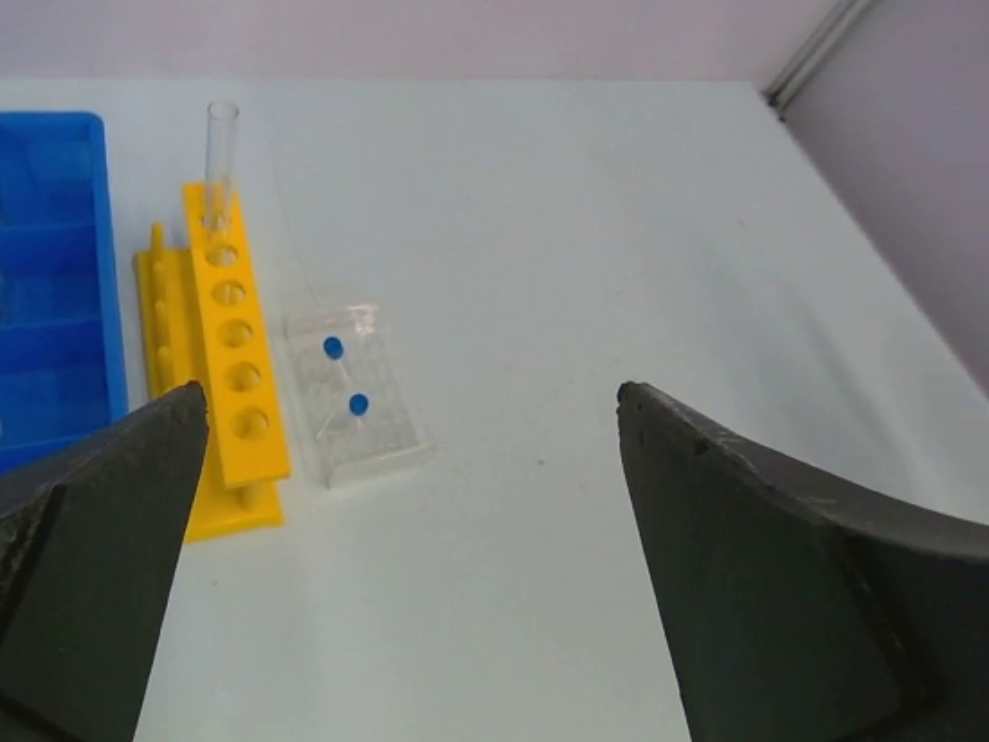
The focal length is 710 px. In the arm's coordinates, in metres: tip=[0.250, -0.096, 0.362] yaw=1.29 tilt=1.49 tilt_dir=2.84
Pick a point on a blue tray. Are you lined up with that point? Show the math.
Blue tray: at (49, 366)
Where the gripper would land, going straight down: (284, 666)
Offset right in the image ≈ -0.182 m
Offset up in the image ≈ 0.182 m
Image right, in the arm's axes = (cos(yaw), sin(yaw)) = (cos(1.29), sin(1.29)) = (0.277, 0.961)
Image up, in the arm's axes = (-sin(yaw), cos(yaw)) = (-0.961, 0.277)
Move = offset right * image right + offset up * image up = -0.182 * (0.277, 0.961) + 0.182 * (-0.961, 0.277) = (-0.225, -0.124) m
Goal = tip + move = (0.250, -0.096) + (-0.225, -0.124) = (0.025, -0.220) m
Length of the move = sqrt((-0.225)^2 + (-0.124)^2) = 0.257 m
Lined up (within 0.02 m)? 0.257 >= 0.02, so no
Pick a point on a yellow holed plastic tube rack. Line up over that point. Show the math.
Yellow holed plastic tube rack: at (206, 337)
Where the gripper would land, going straight down: (284, 666)
Offset right in the image ≈ -0.074 m
Offset up in the image ≈ 0.173 m
Image right, in the arm's axes = (cos(yaw), sin(yaw)) = (cos(1.29), sin(1.29)) = (0.277, 0.961)
Image up, in the arm's axes = (-sin(yaw), cos(yaw)) = (-0.961, 0.277)
Move = offset right * image right + offset up * image up = -0.074 * (0.277, 0.961) + 0.173 * (-0.961, 0.277) = (-0.187, -0.023) m
Goal = tip + move = (0.250, -0.096) + (-0.187, -0.023) = (0.063, -0.119) m
Length of the move = sqrt((-0.187)^2 + (-0.023)^2) = 0.188 m
Already lined up (within 0.02 m)? 0.188 >= 0.02, so no
